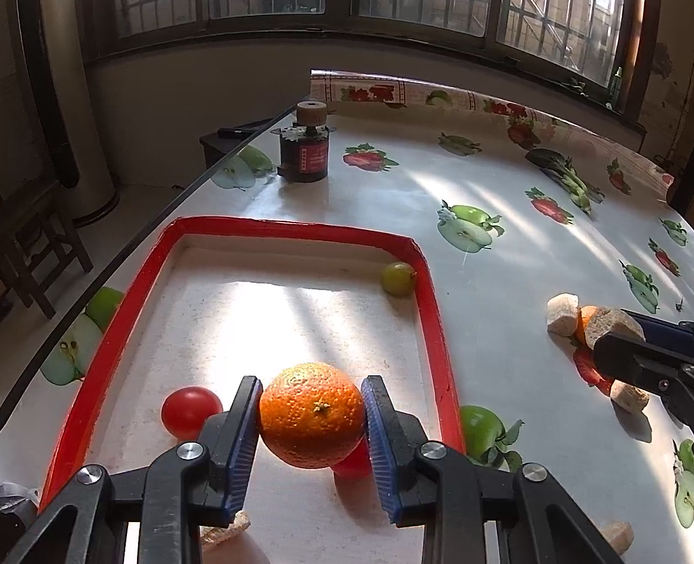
please estimate depth for the spot at (67, 360)
17.6 centimeters

How far is the spot at (447, 96) from the spot at (251, 55)?
111.3 centimeters

distance the spot at (127, 492) and the spot at (66, 248)
179.8 centimeters

What distance is the spot at (251, 55) from the camera at?
120.9 centimeters

Is the distance from the camera to the spot at (567, 76) smaller than the distance from the camera to the spot at (66, 248)?
yep

Which is closer to where the photo was taken from, the spot at (127, 492) or the spot at (416, 67)?
the spot at (127, 492)

Find the distance between the spot at (447, 96) and the camera.
51.1 centimeters

